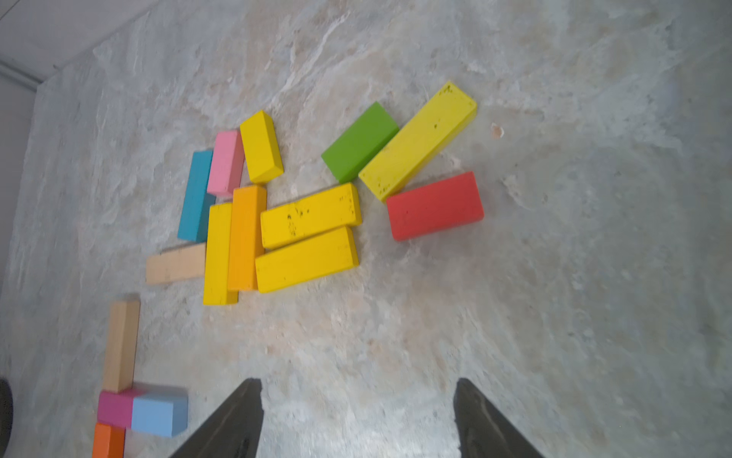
Operator: Would a 1.3 cm slot accommodate the yellow-green block @ (448, 112) widthwise? Return a boolean.
Robot: False
Operator: Tell me the width of the green block @ (374, 128) in the real world.
Robot: 3.2 cm.
Operator: How far away does the green block @ (374, 128) sit from the point where this was shot?
Robot: 20.2 cm.
Operator: How far does the green block @ (374, 128) extend at its longest?
Robot: 6.1 cm.
